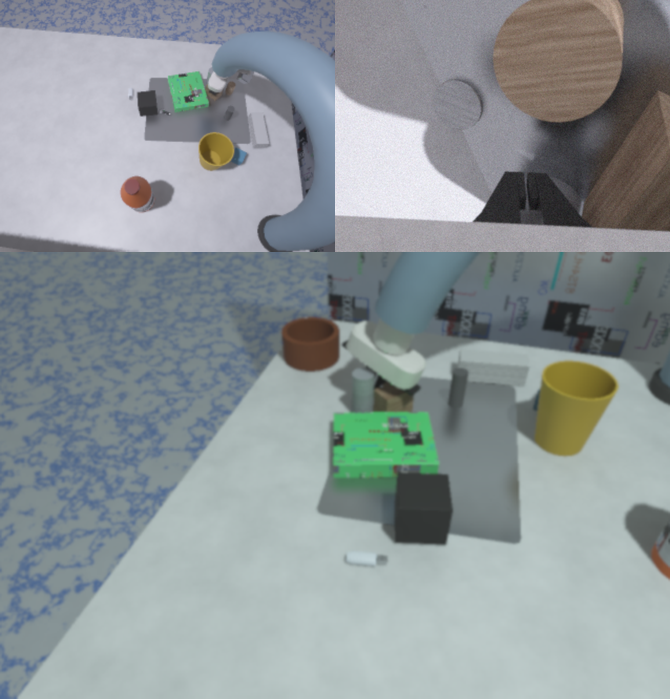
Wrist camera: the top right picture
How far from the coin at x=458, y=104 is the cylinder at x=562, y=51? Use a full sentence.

The direct distance between the cylinder at x=562, y=51 and the coin at x=458, y=104 works out to 2.5 in.

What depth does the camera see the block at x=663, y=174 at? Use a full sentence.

The block at x=663, y=174 sits 3.0 in from the camera.

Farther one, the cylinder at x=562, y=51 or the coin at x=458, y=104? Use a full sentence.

Of the pair the cylinder at x=562, y=51 and the coin at x=458, y=104, the one farther out is the coin.

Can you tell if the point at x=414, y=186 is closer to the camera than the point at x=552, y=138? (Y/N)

N.

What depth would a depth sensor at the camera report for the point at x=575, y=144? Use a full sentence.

Measured from the camera, the point at x=575, y=144 is 4.9 in away.

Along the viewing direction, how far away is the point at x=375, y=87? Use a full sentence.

The camera is separated from the point at x=375, y=87 by 5.5 in.

